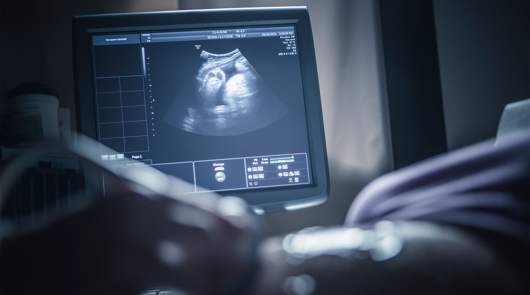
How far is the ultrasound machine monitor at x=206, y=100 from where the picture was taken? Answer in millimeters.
Looks like 616 millimeters.
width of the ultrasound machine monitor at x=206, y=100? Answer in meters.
About 0.430 meters.
